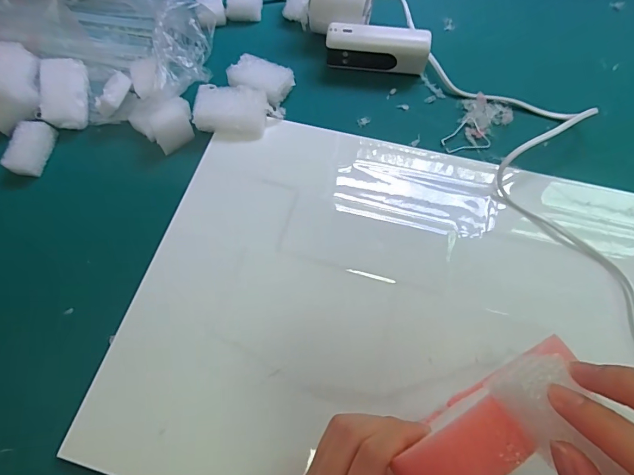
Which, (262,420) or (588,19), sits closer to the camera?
(262,420)

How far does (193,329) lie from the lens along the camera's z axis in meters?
0.290

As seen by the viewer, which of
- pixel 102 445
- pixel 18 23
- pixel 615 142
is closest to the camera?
pixel 102 445

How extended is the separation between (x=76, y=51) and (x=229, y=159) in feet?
0.641

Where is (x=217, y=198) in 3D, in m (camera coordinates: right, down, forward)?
(-0.082, -0.033, 0.333)

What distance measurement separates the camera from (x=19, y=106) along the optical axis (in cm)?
36.2

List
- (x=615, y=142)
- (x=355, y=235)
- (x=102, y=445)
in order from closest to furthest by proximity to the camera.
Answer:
(x=102, y=445) → (x=355, y=235) → (x=615, y=142)

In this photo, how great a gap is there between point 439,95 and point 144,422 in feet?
1.205

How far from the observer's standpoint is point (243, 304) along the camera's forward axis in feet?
0.976

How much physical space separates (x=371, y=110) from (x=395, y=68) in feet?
0.159

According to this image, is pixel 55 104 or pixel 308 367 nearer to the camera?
pixel 308 367

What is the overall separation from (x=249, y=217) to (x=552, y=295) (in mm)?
235

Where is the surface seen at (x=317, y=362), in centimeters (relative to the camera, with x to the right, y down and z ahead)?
(0.1, 8.7, 28.0)

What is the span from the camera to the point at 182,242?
0.317 m

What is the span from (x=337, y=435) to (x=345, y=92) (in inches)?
12.04

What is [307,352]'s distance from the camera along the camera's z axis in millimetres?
283

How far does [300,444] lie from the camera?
10.08 inches

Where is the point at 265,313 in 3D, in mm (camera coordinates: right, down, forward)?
(-38, 56, 295)

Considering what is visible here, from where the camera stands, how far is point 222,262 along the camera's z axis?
1.021ft

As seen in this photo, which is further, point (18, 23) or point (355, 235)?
point (18, 23)

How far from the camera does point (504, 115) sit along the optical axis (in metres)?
0.373

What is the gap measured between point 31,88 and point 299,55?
0.249m

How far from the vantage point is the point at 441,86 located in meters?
0.389
